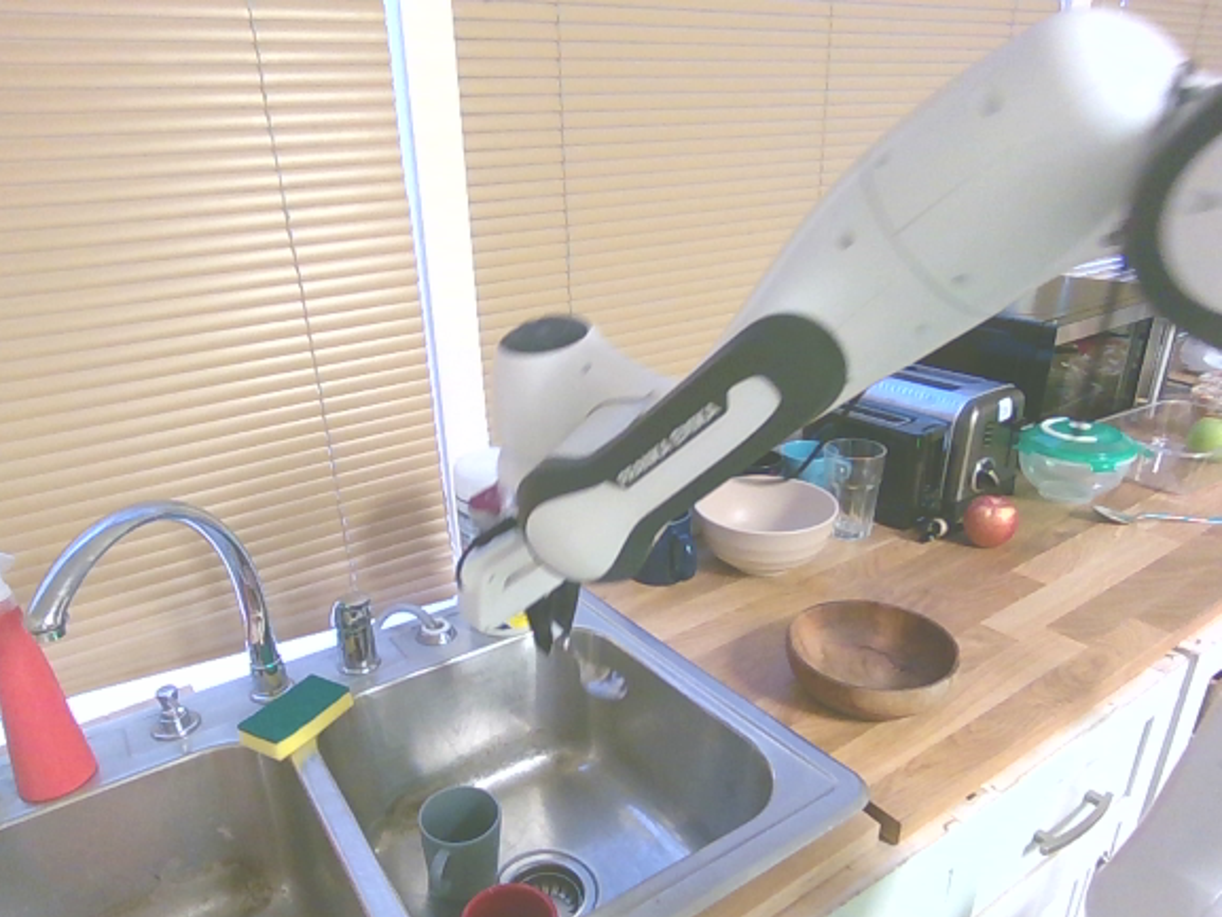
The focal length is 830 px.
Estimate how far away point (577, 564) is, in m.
0.560
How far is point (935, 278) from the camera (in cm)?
40.4
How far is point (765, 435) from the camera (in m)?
0.465
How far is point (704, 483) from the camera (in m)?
0.496
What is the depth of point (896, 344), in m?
0.440
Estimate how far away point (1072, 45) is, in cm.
35.0
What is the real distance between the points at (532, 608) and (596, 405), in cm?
25.6
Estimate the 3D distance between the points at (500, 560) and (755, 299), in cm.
32.0
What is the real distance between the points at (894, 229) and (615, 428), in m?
0.229
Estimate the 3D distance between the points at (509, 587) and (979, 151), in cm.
47.4
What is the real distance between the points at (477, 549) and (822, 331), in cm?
34.5
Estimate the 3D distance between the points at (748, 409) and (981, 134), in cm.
16.6
